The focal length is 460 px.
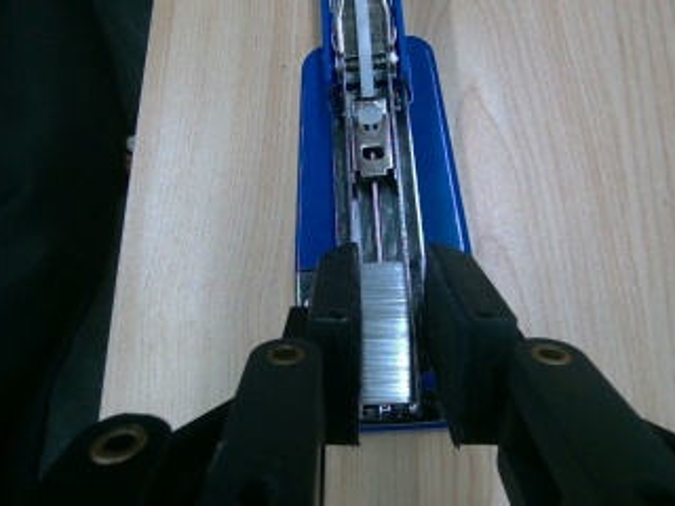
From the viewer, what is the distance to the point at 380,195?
0.134 meters

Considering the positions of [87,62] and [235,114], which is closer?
[235,114]

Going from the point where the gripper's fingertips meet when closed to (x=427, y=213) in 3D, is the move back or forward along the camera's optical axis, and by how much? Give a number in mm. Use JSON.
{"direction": "forward", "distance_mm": 29}

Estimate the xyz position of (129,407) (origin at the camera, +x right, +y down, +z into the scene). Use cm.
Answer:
(-6.9, 5.2, 15.5)

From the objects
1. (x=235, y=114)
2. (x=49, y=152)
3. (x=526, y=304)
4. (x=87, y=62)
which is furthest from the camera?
(x=87, y=62)

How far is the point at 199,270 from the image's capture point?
164 mm

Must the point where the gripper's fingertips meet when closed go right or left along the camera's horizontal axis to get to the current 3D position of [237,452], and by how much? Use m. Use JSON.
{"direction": "left", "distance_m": 0.024}

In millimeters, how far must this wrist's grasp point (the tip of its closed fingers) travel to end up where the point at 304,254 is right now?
44

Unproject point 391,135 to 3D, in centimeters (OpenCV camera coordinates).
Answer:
(1.6, -3.4, 13.4)

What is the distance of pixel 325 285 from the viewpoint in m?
0.087

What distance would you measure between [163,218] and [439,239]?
100 mm

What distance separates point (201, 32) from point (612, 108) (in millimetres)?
161

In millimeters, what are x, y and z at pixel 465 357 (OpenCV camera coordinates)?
(21, 17, 75)

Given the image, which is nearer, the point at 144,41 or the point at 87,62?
the point at 87,62

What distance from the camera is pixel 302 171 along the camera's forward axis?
0.518ft

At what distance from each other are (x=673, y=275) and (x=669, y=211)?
2.1 cm

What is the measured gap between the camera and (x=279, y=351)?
0.235 feet

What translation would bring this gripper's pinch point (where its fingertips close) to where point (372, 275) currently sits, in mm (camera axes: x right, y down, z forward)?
(-5, -2, -13)

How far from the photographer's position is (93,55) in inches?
9.84

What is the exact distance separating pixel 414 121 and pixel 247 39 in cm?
8.3

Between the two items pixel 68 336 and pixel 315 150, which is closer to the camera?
pixel 315 150

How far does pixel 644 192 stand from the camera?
149 millimetres

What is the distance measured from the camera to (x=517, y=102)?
163 millimetres

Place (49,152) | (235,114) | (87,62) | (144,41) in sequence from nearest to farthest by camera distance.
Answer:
(235,114), (49,152), (87,62), (144,41)

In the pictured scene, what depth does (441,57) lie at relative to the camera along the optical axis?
0.172 m

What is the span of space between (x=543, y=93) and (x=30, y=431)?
26.2 cm

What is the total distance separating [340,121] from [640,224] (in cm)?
10.4
